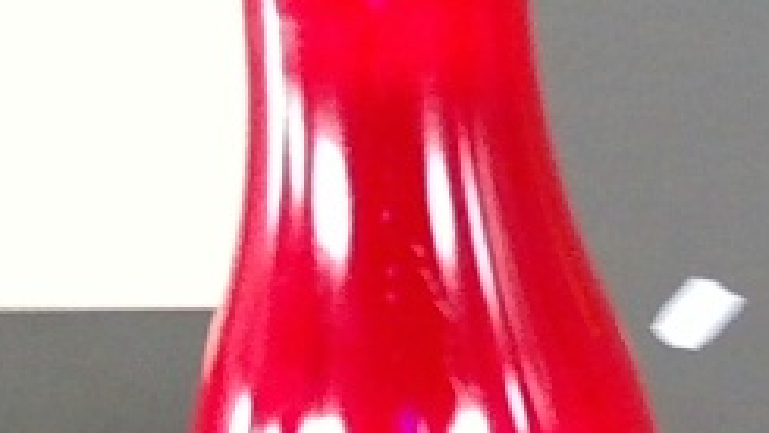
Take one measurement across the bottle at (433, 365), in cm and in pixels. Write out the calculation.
Real size: about 4.1 cm
Endpoints: (204, 370), (627, 362)
Size in the image = sqrt((627 - 204)^2 + (370 - 362)^2) = 423 px
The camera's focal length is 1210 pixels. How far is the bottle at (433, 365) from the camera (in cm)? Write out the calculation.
Distance = focal length * real size / size in the image = 1210 * 4.1 / 423 = 11.7 cm
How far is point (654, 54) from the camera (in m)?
0.453
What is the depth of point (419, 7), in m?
0.107
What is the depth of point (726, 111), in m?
0.455
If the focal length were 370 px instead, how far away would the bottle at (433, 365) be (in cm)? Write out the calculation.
Distance = focal length * real size / size in the image = 370 * 4.1 / 423 = 3.6 cm
